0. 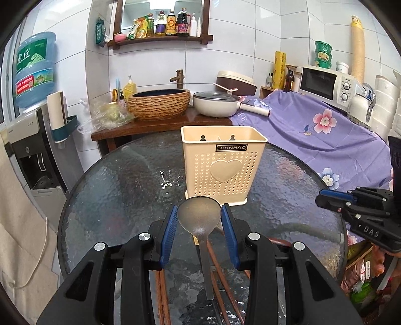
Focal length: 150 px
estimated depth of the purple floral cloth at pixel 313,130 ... 27.4 inches
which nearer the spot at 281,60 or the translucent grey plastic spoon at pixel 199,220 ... the translucent grey plastic spoon at pixel 199,220
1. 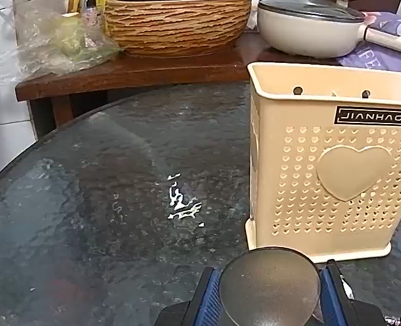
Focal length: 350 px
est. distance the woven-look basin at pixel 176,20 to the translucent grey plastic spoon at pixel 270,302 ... 27.8 inches
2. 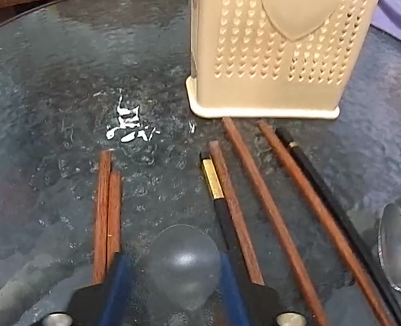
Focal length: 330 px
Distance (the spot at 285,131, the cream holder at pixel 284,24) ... 3.2 inches
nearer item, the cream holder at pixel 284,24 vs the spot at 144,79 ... the cream holder at pixel 284,24
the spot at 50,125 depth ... 9.5 inches
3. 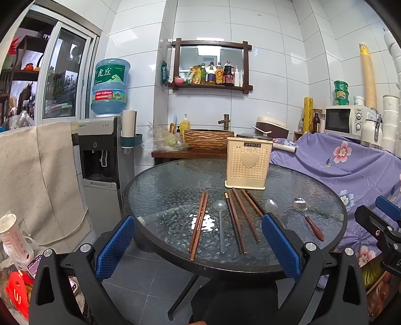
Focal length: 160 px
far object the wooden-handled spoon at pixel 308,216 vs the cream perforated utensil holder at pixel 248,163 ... the cream perforated utensil holder
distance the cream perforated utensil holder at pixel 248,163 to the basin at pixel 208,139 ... 24.1 inches
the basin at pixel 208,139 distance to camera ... 41.3 inches
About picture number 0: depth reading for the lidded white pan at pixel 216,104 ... 30.1 inches
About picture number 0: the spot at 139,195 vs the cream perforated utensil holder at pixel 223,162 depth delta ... 3.4 inches
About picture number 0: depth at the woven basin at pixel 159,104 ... 27.8 inches
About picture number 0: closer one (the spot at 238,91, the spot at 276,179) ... the spot at 276,179
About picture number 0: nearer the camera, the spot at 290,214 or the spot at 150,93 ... the spot at 290,214
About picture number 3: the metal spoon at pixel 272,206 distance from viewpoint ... 13.2 inches
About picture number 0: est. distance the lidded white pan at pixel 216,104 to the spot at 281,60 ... 31.5 inches
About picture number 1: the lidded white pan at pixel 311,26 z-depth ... 28.8 inches
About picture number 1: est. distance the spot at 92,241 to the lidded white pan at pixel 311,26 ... 26.1 inches
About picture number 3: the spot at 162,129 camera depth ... 43.5 inches
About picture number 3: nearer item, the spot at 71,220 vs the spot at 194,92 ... the spot at 71,220
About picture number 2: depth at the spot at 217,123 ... 10.0 inches
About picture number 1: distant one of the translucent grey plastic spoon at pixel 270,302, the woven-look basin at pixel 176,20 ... the woven-look basin
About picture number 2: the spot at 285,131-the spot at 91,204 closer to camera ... the spot at 91,204
